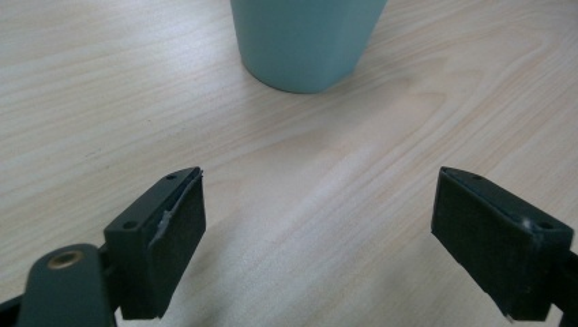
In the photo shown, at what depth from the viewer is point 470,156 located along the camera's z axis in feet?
0.507

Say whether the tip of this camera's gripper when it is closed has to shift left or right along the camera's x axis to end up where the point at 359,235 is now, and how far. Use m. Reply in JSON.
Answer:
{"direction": "right", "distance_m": 0.020}

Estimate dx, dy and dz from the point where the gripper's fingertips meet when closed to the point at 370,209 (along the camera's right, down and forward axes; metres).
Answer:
(0.027, 0.013, 0.019)

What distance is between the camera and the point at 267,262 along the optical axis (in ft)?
0.378

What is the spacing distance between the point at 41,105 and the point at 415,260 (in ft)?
0.616

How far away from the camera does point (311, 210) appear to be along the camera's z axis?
129 mm

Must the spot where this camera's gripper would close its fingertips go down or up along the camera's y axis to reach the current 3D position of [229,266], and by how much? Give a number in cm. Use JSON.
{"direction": "down", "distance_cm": 3.2}

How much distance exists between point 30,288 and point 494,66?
0.252 m

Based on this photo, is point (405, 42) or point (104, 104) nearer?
point (104, 104)

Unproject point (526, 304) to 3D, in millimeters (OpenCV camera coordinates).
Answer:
(53, 31, 65)

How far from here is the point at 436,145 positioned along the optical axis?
15.6 cm

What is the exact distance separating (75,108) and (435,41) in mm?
225

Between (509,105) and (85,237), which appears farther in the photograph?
(509,105)

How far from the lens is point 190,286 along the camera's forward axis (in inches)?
4.24

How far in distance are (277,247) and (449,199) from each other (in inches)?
2.56

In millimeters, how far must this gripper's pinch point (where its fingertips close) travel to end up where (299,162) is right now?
29

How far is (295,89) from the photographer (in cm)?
16.3

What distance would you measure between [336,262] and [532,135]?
14.0 cm

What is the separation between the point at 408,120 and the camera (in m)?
0.163

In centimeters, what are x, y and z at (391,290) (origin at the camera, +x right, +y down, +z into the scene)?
(4.0, 4.9, 11.4)

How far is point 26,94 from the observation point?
5.78 inches

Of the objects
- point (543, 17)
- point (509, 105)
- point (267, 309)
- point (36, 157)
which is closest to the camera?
point (267, 309)

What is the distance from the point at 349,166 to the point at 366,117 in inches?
1.37

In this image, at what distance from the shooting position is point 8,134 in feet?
0.437

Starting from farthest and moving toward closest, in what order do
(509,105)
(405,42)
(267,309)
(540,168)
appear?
1. (405,42)
2. (509,105)
3. (540,168)
4. (267,309)

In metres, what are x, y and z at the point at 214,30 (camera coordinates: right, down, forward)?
(-0.048, -0.085, 0.188)

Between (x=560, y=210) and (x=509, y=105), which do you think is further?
(x=509, y=105)
